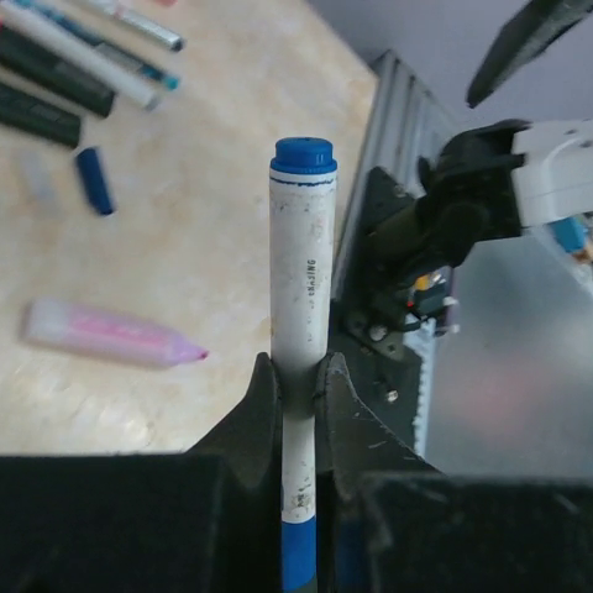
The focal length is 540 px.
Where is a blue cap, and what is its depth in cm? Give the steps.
Location: (303, 155)
Endpoints: (274, 156), (332, 156)
Span in the image = 332 − 274 = 58 px
True span ≈ 1.3 cm
Distance = focal length × true span ÷ span in the image = 540 × 1.3 ÷ 58 = 12.1 cm
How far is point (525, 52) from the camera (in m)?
0.20
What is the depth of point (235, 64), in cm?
45.6
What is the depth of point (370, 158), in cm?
54.6
